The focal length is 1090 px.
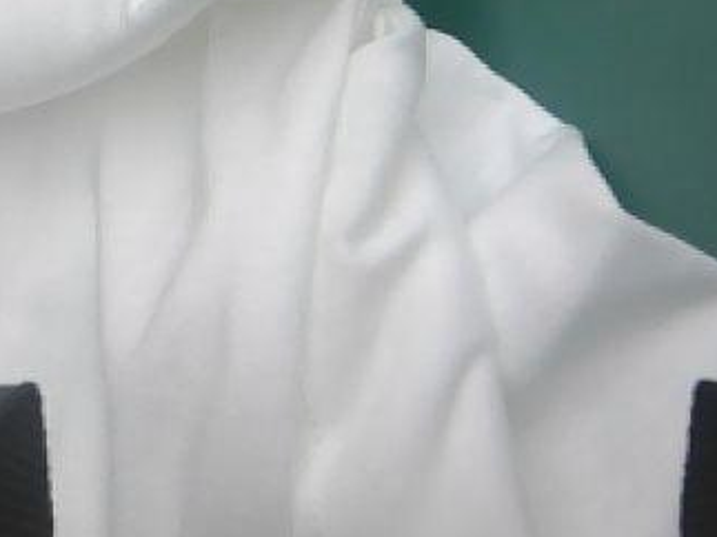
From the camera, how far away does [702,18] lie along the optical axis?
0.663 feet

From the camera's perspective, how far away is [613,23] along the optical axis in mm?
208

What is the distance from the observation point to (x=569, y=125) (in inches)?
7.62

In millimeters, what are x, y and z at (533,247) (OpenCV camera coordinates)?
(30, -4, 186)

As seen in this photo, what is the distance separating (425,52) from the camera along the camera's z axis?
0.643 feet

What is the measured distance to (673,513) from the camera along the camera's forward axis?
186 mm

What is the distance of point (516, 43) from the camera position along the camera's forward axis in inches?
8.41

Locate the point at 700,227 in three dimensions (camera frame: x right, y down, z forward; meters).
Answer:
(0.061, -0.008, 0.199)

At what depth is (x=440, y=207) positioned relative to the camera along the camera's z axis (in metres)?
0.19

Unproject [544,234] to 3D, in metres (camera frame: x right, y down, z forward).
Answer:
(0.031, -0.006, 0.185)

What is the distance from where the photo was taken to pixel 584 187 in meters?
0.19

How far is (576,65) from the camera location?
0.21 meters
